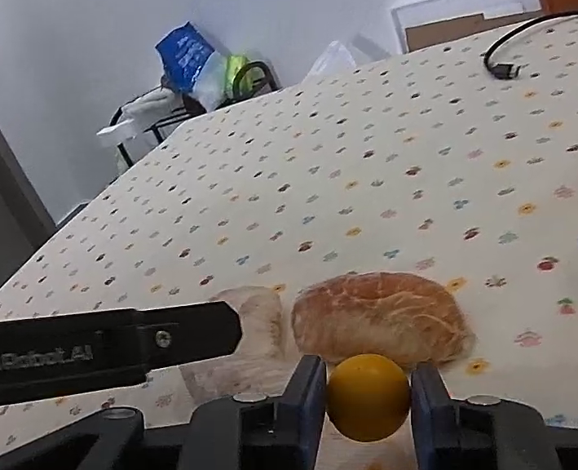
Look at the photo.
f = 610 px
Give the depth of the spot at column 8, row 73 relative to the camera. 2.59 m.
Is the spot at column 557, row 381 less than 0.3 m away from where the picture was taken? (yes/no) Yes.
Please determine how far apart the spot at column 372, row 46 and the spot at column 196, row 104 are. 0.59 m.
